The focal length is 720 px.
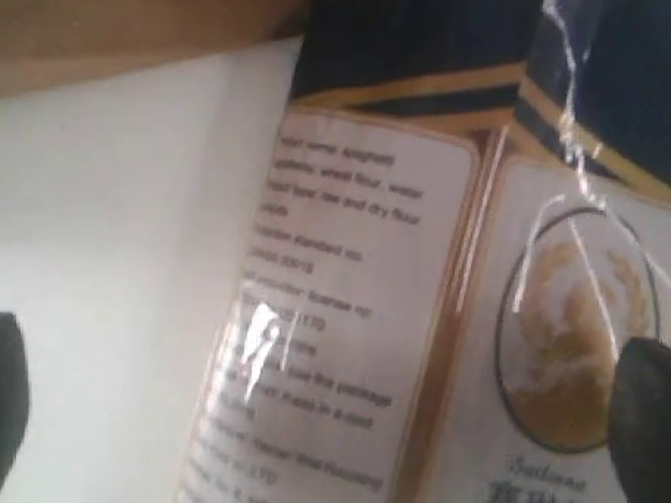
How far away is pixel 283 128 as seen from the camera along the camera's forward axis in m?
0.138

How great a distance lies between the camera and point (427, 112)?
12.9cm

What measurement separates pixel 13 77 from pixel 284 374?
85 millimetres

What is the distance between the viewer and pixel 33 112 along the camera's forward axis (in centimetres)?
16.9

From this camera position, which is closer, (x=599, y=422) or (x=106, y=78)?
(x=599, y=422)

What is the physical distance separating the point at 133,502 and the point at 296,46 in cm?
10.6

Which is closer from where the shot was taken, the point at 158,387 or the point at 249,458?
the point at 249,458

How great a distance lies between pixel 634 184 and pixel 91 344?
0.388 ft

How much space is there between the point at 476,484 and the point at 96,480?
0.272 ft

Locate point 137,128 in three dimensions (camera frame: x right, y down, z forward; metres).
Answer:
(-0.046, -0.029, 0.166)

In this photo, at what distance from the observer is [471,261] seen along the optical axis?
0.130 metres

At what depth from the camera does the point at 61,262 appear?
16.7cm

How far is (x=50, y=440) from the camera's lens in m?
0.165

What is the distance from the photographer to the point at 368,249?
130 millimetres

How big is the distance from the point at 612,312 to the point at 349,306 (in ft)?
0.157

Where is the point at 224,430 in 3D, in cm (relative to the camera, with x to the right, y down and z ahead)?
(-2.0, 3.2, 13.4)

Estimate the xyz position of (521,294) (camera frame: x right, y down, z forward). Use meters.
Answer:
(0.033, 0.008, 0.132)

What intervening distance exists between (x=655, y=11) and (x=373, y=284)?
7.1 cm

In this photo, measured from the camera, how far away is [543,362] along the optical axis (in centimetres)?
13.3

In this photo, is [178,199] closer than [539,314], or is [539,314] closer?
[539,314]

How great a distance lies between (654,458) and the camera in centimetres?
11.1
